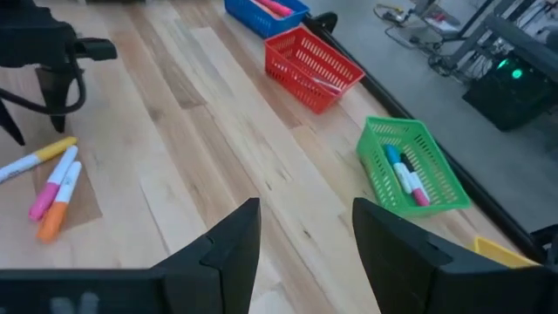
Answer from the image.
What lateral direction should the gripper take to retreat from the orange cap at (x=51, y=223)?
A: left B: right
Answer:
B
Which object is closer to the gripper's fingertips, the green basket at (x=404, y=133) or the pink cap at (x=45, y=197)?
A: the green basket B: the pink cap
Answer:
B
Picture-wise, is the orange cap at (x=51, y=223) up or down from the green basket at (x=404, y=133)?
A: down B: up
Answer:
A
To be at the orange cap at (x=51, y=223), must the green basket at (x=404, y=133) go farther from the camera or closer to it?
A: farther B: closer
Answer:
B
